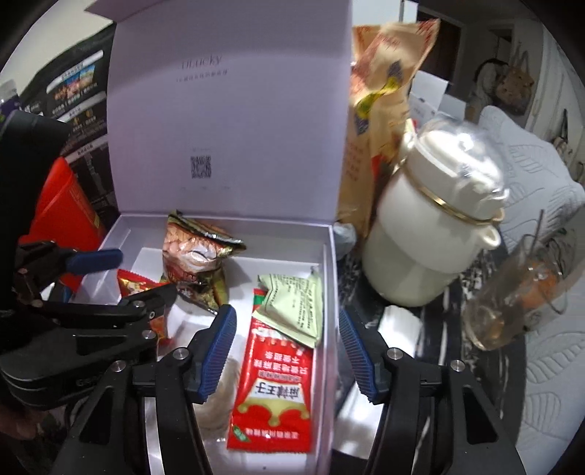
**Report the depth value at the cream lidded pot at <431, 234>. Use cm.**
12.4 cm.

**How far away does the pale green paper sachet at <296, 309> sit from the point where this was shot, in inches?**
6.4 in.

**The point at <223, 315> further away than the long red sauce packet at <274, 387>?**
No.

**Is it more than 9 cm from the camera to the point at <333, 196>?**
Yes.

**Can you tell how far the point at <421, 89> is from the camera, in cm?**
42.4 cm.

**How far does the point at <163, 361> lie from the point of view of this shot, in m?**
0.066 m.

